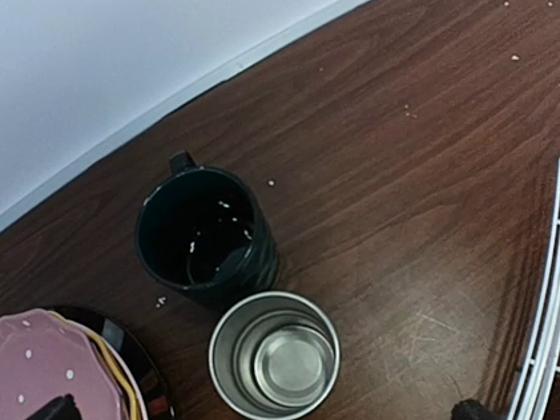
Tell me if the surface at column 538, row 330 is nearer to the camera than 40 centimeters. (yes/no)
yes
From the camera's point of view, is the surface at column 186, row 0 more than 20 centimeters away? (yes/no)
yes
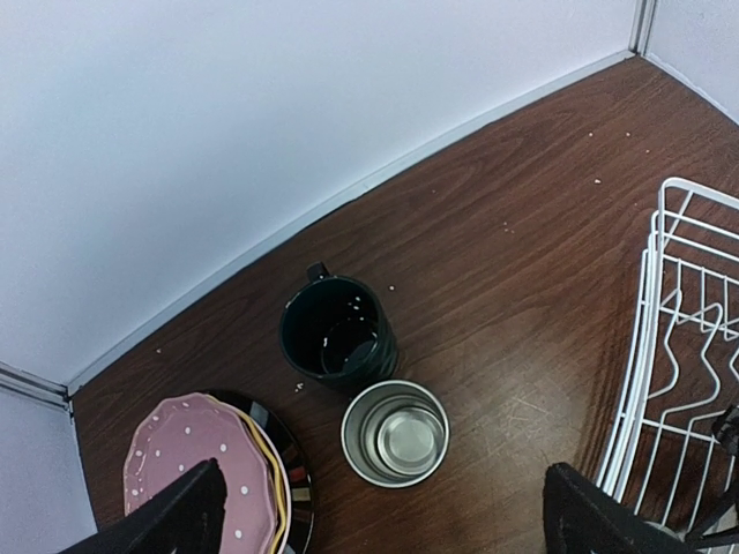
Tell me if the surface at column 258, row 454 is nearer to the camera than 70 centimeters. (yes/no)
yes
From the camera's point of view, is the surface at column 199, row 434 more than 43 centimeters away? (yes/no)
no
